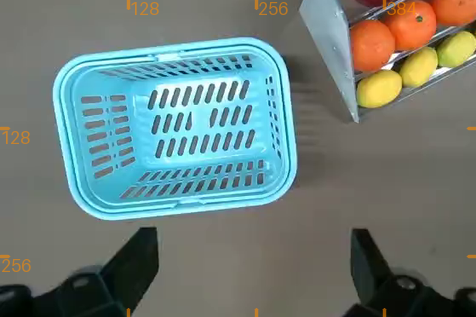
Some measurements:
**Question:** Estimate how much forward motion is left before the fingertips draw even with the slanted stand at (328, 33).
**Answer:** 36.6 centimeters

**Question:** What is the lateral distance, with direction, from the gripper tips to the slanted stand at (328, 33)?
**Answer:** right by 8.4 centimeters

